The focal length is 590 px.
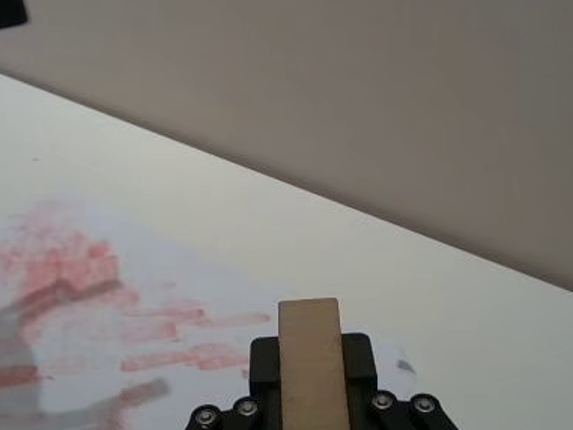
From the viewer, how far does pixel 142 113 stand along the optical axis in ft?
1.723

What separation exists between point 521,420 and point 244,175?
10.41 inches

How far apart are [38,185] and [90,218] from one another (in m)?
0.061

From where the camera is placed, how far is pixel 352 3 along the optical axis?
383 millimetres

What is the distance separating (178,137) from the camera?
51.5 cm

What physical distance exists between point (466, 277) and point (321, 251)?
0.097 metres

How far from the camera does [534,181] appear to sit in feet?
1.221

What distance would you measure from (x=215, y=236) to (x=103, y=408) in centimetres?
14.3

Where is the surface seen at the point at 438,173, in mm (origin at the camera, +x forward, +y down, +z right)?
(404, -28, 104)

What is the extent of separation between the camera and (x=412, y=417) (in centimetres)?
14.2

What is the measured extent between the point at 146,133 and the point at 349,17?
0.212 metres

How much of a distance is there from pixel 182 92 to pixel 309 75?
0.123 m

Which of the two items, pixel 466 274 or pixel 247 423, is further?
pixel 466 274

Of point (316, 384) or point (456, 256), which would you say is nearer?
point (316, 384)

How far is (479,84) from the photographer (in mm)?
364

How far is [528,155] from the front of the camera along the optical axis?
0.367 m

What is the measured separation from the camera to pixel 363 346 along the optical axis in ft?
0.519

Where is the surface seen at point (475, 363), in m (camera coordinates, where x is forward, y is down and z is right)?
(0.332, 0.084, 0.107)

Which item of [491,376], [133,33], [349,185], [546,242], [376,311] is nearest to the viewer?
[491,376]

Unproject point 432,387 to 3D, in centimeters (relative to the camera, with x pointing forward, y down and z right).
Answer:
(31.8, 9.3, 7.9)

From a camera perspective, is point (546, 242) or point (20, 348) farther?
point (546, 242)

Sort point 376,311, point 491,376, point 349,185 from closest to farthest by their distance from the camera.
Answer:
point 491,376 → point 376,311 → point 349,185

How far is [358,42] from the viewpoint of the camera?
0.393 metres
